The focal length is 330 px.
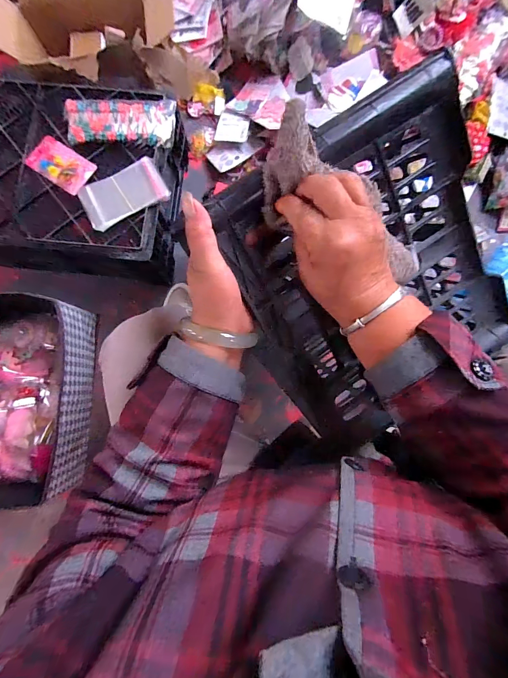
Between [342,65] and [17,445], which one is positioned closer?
[17,445]

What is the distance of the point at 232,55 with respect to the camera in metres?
0.905

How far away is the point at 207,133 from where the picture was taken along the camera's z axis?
0.892 m

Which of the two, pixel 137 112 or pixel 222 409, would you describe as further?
pixel 137 112

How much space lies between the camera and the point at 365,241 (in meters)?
0.237

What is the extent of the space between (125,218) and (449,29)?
947mm

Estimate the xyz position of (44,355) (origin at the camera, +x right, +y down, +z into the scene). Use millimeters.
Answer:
(-509, 40, 794)

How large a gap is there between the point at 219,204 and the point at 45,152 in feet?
2.172

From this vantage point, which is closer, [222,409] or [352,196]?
[352,196]

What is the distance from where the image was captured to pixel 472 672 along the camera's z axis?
0.148 meters

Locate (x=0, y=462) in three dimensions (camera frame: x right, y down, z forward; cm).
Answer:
(-56.6, 27.6, 73.2)

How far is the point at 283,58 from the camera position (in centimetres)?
85.8

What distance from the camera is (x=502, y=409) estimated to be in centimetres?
24.3

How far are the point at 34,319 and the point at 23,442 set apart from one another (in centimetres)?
28.1

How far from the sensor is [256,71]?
91.8 centimetres

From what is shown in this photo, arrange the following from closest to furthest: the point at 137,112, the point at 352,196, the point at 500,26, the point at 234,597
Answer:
the point at 234,597
the point at 352,196
the point at 137,112
the point at 500,26

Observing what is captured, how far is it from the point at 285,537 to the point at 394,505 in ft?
0.268

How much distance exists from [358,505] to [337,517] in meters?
0.019

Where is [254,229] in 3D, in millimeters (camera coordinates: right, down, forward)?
(0, -99, 298)

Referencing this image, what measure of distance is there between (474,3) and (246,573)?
131.2 centimetres

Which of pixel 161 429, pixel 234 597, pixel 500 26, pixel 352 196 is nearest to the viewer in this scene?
pixel 234 597

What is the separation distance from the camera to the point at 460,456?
259 mm

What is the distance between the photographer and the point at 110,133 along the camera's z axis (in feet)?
2.265
